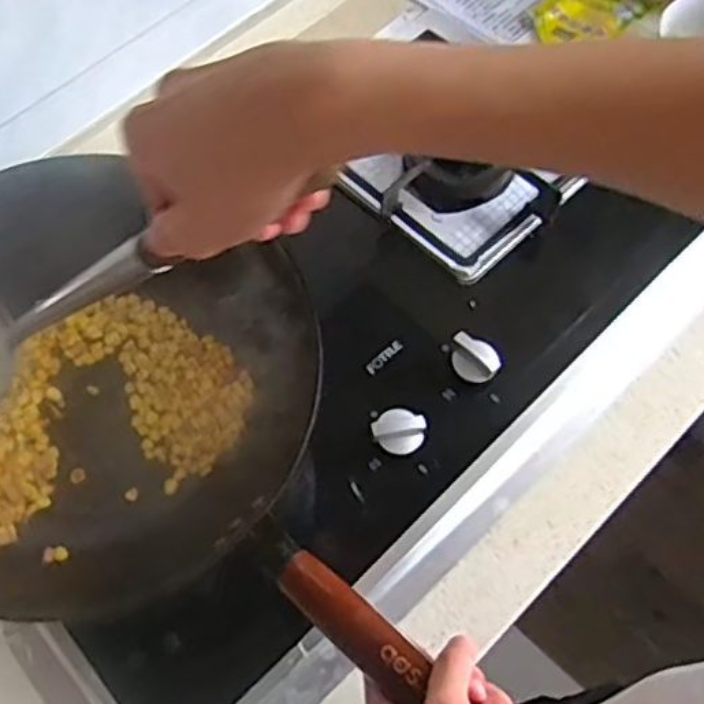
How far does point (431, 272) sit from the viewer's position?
759 millimetres

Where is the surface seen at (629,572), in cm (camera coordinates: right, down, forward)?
(47.8, 38.1, 142.8)

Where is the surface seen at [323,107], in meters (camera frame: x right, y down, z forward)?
(-0.010, -0.082, 0.260)

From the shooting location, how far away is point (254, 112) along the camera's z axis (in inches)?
10.51

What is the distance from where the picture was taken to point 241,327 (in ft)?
1.866

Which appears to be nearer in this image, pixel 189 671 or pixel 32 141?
pixel 189 671

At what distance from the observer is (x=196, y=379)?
624 mm

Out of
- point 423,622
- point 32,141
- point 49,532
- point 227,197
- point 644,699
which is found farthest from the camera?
point 32,141

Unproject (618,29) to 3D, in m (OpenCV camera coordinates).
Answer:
(0.298, -0.364, 0.902)

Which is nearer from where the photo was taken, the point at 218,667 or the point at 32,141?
the point at 218,667

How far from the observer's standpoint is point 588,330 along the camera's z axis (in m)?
0.728

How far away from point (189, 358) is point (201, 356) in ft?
0.035

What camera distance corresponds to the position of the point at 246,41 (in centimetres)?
85.7

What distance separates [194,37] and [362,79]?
617 mm

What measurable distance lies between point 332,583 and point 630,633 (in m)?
1.088

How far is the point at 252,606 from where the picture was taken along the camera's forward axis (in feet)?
2.011

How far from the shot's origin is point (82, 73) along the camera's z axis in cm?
72.6

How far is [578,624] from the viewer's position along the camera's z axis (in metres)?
1.392

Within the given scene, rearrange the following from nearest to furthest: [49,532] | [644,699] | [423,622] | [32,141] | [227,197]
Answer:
[227,197] → [644,699] → [49,532] → [423,622] → [32,141]

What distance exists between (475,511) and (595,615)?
0.844 meters

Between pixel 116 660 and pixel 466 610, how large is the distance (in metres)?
0.278

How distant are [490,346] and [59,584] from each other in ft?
1.303

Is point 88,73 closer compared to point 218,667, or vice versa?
point 218,667
